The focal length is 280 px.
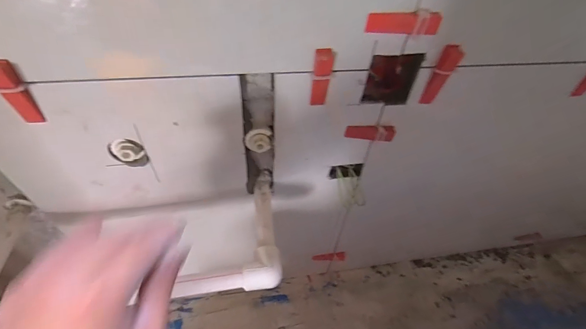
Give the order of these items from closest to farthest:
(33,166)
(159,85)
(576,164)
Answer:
1. (159,85)
2. (33,166)
3. (576,164)

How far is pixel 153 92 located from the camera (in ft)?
1.09

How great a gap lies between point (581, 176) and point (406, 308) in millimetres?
801

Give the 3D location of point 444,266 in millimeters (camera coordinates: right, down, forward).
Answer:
(427, 286, 808)

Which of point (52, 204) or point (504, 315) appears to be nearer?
point (52, 204)

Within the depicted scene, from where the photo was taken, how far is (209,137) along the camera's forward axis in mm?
390

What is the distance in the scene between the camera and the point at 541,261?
831 millimetres

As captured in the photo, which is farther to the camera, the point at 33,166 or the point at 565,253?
the point at 565,253

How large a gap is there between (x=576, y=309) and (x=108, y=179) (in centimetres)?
112.9

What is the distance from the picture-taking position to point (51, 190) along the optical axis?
401 millimetres

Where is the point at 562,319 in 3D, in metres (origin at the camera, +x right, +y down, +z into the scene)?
(0.694, 0.398, 0.743)

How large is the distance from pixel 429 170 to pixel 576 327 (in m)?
0.64

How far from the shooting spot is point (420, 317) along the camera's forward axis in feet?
2.31

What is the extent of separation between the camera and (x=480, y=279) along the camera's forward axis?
0.77m

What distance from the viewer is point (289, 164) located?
447mm

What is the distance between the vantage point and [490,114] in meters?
0.90

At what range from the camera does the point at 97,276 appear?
167mm

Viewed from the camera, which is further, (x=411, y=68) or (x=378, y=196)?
(x=378, y=196)

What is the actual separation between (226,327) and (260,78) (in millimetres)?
589

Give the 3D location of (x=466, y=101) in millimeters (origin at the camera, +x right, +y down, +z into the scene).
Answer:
(592, -216, 980)

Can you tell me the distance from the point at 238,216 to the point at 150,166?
0.666 ft

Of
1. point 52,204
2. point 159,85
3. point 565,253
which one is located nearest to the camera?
point 159,85

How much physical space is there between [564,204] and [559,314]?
60.2 cm
